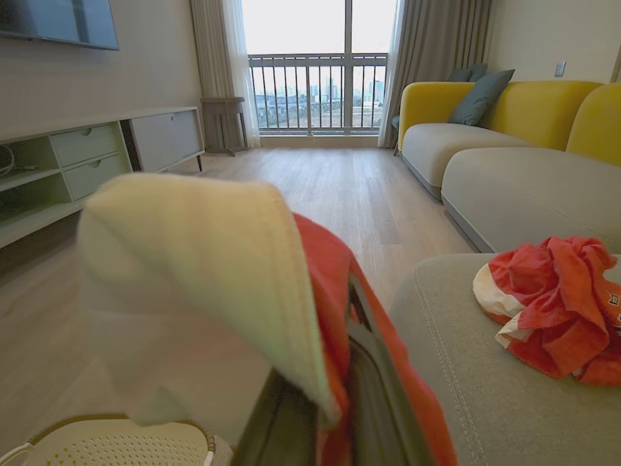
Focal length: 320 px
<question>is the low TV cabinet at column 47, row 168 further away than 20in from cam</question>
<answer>Yes</answer>
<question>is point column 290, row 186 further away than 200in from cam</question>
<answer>No</answer>
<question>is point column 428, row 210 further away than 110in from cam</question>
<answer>No</answer>
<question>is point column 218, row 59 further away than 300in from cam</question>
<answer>No</answer>
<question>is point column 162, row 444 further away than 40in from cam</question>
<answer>No</answer>
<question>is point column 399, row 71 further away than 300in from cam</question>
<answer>No</answer>
